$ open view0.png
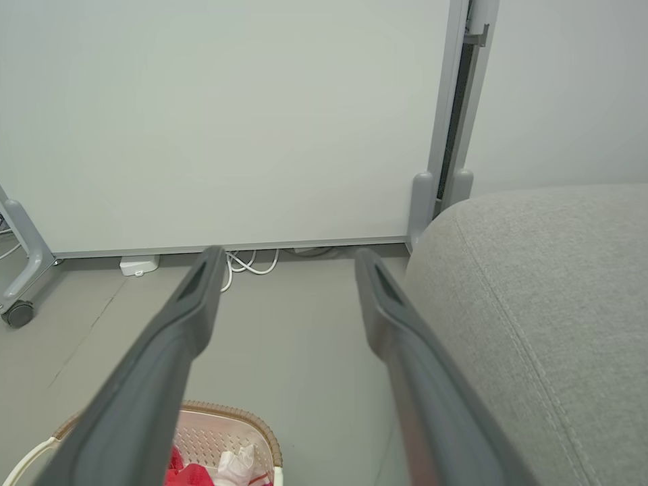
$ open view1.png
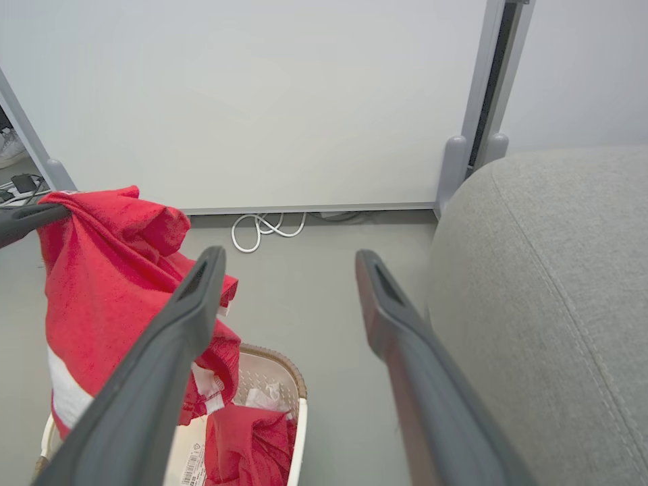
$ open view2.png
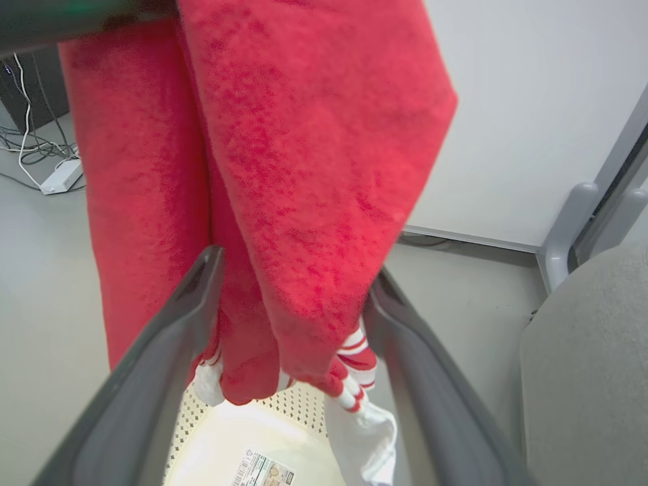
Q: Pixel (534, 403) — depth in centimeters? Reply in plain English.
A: The depth is 40.8 centimetres.
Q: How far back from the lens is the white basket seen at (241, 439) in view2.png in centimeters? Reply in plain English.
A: It's roughly 49.9 centimetres from the lens.
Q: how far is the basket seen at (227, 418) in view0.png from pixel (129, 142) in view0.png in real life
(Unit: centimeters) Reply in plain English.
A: 55.7 centimetres or so.
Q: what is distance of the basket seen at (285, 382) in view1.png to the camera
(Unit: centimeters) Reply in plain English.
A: It's 42.6 centimetres away.
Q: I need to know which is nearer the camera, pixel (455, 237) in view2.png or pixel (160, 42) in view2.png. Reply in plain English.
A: Looks like pixel (160, 42) in view2.png.
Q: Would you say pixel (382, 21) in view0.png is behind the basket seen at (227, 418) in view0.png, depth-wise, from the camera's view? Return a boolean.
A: True
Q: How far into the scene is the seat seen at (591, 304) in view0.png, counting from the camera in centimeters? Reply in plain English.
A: I'd estimate 25.3 centimetres.
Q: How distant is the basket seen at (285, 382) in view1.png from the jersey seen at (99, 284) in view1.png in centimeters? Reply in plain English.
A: The distance is about 30.8 centimetres.
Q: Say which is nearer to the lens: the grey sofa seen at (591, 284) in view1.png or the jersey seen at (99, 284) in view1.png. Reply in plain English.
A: The jersey is in front.
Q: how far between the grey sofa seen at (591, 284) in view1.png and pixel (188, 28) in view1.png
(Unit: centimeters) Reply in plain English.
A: About 68.3 centimetres, straight-line.
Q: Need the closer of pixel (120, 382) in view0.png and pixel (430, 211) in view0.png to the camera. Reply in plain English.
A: I'd say pixel (120, 382) in view0.png.
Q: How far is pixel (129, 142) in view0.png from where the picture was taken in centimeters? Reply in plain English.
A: 63.1 centimetres from the camera.
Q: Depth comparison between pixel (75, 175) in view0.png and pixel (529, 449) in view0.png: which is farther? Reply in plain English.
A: Pixel (75, 175) in view0.png is farther.
